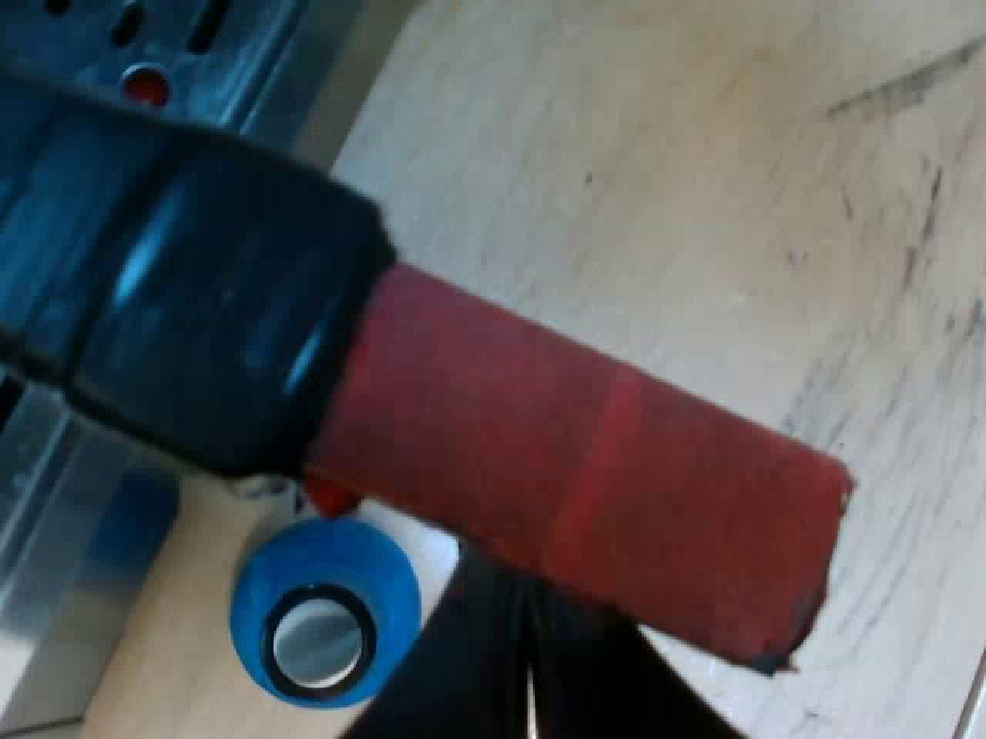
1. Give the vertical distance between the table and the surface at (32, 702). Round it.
4 centimeters
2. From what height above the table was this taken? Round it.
27 centimeters
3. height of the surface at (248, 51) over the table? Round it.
6 centimeters
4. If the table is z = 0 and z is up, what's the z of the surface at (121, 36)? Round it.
6 centimeters
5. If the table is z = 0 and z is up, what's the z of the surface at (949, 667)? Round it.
0 centimeters
